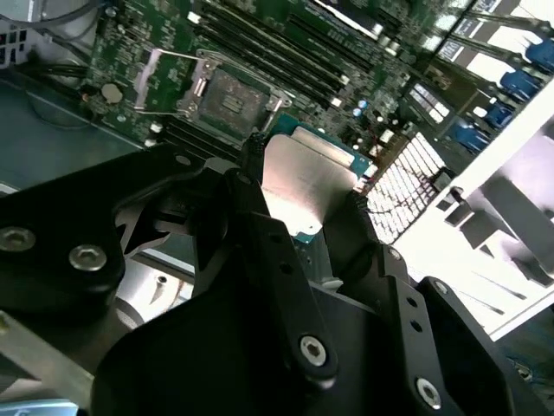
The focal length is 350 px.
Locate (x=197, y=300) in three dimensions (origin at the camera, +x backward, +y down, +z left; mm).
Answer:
(-70, 19, 16)

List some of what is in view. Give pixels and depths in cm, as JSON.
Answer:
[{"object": "cpu", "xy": [305, 181], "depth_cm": 14.7}]

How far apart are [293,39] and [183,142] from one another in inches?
6.17

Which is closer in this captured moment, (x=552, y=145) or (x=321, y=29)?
(x=321, y=29)

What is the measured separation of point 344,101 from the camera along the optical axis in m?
0.340

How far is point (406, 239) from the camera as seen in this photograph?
246 mm

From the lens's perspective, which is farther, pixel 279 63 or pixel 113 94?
pixel 113 94

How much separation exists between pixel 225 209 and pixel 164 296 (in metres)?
0.426

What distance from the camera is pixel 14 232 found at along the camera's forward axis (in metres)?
0.061

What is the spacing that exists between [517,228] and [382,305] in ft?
1.100

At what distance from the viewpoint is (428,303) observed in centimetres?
10.5

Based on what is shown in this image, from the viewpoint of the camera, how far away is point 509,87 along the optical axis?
214mm

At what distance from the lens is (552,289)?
0.491 metres

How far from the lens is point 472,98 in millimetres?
231

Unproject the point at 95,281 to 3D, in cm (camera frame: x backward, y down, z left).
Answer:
(-6.1, 1.3, 3.2)

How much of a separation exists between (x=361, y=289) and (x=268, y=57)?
273 millimetres

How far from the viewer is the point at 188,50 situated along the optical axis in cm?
32.7

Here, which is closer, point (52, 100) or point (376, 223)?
point (376, 223)
